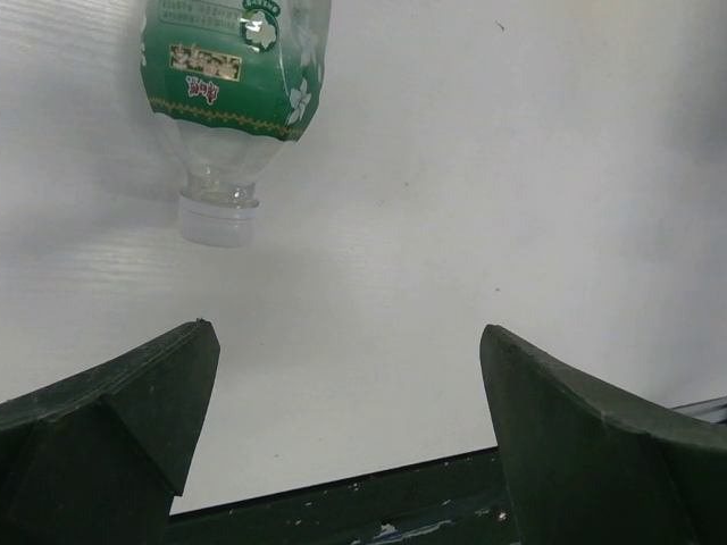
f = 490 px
### Which is closest to the camera between point <676, 343> and point <485, 284>?
Pretty sure it's point <485, 284>.

### How much farther from the viewer is point <349, 111> than point <159, 485>?
It's 14.0 cm farther away.

### I'm checking: point <311, 367> further than 50 cm from the camera? (Y/N)
N.

### Which sits further from the lens, point <437, 43> or point <632, 45>?
My answer is point <632, 45>.

